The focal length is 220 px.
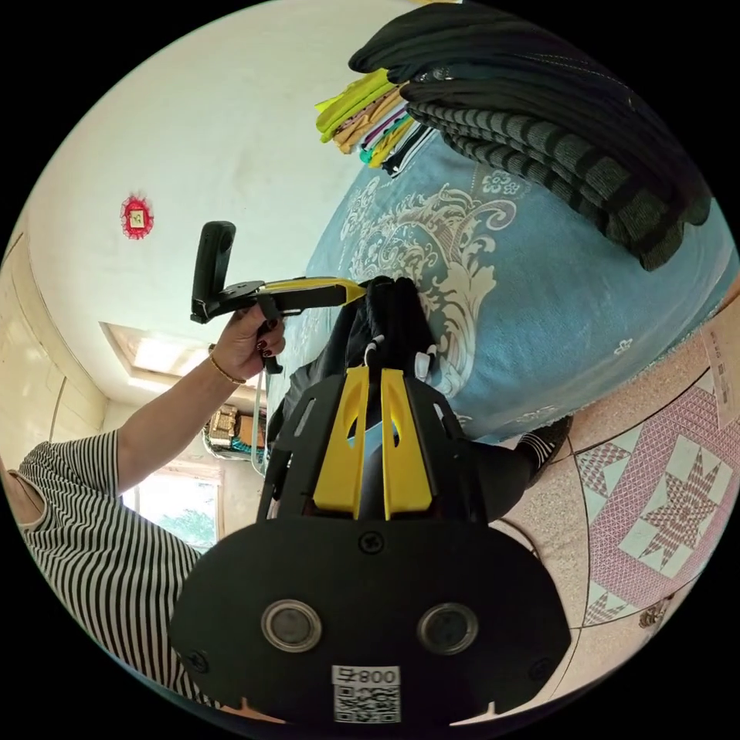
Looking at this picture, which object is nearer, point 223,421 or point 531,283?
point 531,283

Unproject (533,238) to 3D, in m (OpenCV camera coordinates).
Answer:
(0.176, -0.144, 0.169)

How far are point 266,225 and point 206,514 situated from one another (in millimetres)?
4847

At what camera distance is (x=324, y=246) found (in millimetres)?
1107

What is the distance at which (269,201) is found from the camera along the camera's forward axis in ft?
3.20

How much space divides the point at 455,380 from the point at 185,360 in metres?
3.26

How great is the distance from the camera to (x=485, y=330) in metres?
0.23

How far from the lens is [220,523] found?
2931 mm

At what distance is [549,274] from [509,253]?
5.7cm

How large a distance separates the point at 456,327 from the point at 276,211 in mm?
1379

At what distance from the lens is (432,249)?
1.066 ft

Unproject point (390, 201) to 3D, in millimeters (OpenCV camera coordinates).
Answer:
(57, -483, 515)

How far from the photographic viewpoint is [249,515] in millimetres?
3312

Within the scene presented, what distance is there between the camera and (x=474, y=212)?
0.25 meters

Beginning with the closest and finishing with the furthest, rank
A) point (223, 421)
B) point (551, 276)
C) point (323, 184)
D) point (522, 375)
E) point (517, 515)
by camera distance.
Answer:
1. point (551, 276)
2. point (522, 375)
3. point (517, 515)
4. point (323, 184)
5. point (223, 421)

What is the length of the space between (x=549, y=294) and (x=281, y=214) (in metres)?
1.45

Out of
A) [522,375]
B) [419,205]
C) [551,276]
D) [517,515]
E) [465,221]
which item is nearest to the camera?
[551,276]

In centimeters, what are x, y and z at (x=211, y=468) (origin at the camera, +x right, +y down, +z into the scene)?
(-308.9, 187.9, 327.7)

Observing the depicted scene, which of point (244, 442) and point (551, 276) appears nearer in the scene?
point (551, 276)

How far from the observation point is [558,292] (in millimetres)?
155

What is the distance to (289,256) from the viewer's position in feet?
4.39

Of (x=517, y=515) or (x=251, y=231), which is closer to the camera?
(x=517, y=515)

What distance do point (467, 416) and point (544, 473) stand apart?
0.70 metres
